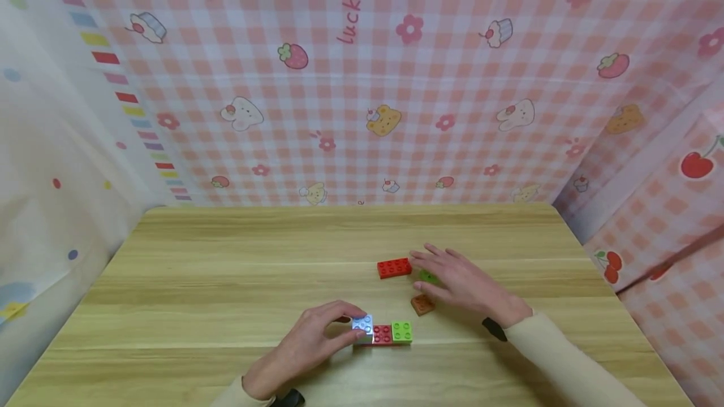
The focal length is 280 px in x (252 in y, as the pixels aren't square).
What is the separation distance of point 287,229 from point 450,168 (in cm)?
39.4

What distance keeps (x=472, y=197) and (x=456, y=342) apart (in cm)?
37.0

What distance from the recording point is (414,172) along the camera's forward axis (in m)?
0.629

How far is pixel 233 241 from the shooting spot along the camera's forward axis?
61.1cm

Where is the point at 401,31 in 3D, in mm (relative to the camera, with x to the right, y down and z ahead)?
(54, -287, 425)

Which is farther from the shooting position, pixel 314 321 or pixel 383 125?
pixel 383 125

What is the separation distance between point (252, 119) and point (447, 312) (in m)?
0.526

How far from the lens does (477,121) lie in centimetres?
54.0

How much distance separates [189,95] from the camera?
0.479 metres

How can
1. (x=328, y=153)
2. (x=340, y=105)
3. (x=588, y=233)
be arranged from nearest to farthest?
(x=340, y=105) < (x=328, y=153) < (x=588, y=233)

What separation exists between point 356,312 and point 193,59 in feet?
1.651

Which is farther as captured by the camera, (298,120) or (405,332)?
(298,120)

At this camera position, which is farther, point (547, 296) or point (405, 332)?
point (547, 296)

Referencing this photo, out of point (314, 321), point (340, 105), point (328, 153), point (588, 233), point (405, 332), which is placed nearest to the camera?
point (314, 321)

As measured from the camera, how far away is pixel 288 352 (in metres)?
0.372

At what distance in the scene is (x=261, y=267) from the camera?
57.4cm

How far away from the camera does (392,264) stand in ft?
1.853

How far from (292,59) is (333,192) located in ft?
1.049

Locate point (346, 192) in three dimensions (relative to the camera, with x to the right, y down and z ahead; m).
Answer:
(-0.043, -0.030, 0.675)

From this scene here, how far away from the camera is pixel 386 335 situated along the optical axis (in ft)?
1.543

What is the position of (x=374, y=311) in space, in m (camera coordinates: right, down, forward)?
(0.018, 0.217, 0.508)

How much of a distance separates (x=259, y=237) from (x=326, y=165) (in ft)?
0.752

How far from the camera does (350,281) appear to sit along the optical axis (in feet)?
1.820
